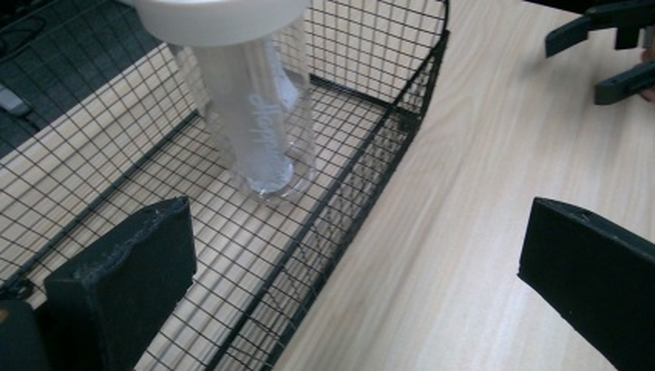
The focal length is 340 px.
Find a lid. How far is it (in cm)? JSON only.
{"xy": [184, 22], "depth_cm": 13.9}
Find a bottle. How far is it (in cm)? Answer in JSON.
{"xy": [235, 39], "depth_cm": 14.7}
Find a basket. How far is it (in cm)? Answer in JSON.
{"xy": [107, 150], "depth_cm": 33.0}
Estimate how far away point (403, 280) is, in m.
0.25
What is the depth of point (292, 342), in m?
0.23
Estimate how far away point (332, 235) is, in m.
0.27
